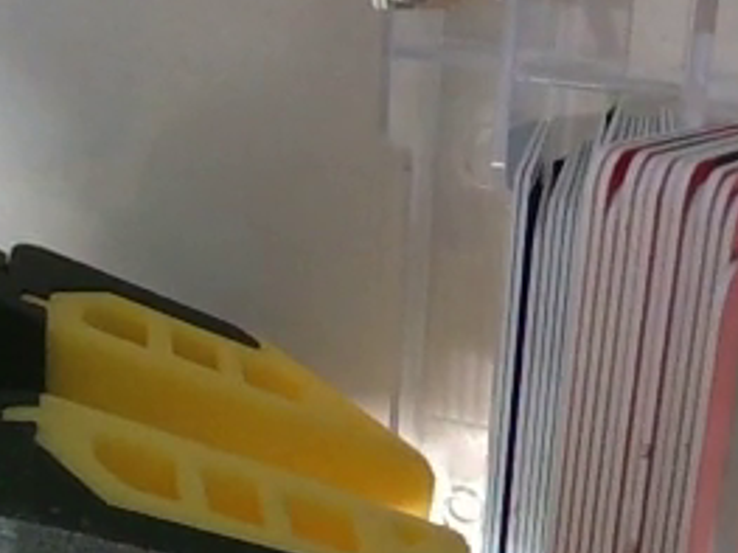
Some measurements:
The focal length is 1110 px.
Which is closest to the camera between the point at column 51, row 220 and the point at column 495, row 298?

the point at column 495, row 298

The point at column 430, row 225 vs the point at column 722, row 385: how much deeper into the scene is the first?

approximately 10.7 cm

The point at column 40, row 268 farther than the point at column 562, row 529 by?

approximately 8.0 cm

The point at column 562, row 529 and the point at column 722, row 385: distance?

approximately 1.7 cm

